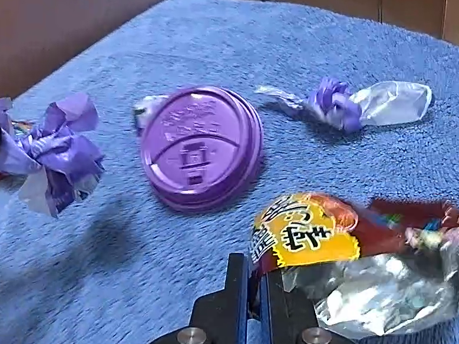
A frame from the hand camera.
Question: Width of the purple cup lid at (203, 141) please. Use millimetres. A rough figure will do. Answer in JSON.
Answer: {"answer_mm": 77}

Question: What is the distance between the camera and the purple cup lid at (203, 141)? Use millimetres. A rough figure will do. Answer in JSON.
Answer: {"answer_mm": 222}

